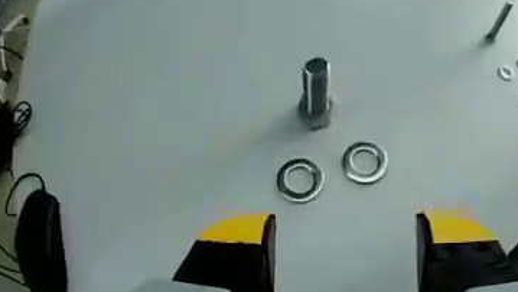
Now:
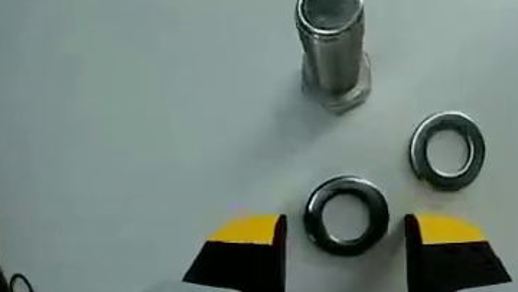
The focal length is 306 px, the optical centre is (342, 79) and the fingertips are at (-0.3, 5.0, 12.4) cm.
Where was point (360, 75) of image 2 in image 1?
[325, 110]
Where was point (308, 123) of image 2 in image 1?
[289, 132]
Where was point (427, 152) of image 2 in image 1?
[353, 161]
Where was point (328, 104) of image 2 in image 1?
[307, 122]
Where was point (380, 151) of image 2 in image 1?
[328, 155]
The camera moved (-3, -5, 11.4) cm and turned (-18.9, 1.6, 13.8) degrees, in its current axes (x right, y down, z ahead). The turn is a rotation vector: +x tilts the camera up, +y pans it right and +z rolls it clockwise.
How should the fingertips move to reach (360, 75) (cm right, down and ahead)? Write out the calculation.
Match in image 1: (325, 110)
Lens distortion: small
With the camera's turn undone = (325, 110) rotated by (18.9, -1.6, -13.8) degrees = (312, 13)
Disparity in y = 13 - 75 = -62 px
Pixels from centre = 13 - 79 = -66 px
Depth = (focal length * move down - pixels from centre * move ahead) / disparity = (306 * (-5) - (-66) * 11.4) / (-62) = (-1530 - (-752.4)) / (-62) = -777.6 / (-62) = 12.5 cm
Right of the camera = (x - centre x) * depth / focal length = (360 - 342) * 12.5 / 306 = 0.7 cm
Down from the camera = (y - centre y) * depth / focal length = (75 - 79) * 12.5 / 306 = -0.2 cm
Offset = (right, down, depth) - fingertips = (0.7, -0.2, 12.5) - (-0.3, 5.0, 12.4) = (1.0, -5.2, 0.1) cm
Between the fingers? no
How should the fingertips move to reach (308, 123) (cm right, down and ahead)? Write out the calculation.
Match in image 1: (289, 132)
Lens distortion: small
With the camera's turn undone = (289, 132) rotated by (18.9, -1.6, -13.8) degrees = (283, 43)
Disparity in y = 43 - 123 = -80 px
Pixels from centre = 43 - 79 = -36 px
Depth = (focal length * move down - pixels from centre * move ahead) / disparity = (306 * (-5) - (-36) * 11.4) / (-80) = (-1530 - (-410.4)) / (-80) = -1119.6 / (-80) = 14.0 cm
Right of the camera = (x - centre x) * depth / focal length = (308 - 342) * 14.0 / 306 = -1.6 cm
Down from the camera = (y - centre y) * depth / focal length = (123 - 79) * 14.0 / 306 = 2.0 cm
Offset = (right, down, depth) - fingertips = (-1.6, 2.0, 14.0) - (-0.3, 5.0, 12.4) = (-1.3, -3.0, 1.6) cm
Between the fingers? no
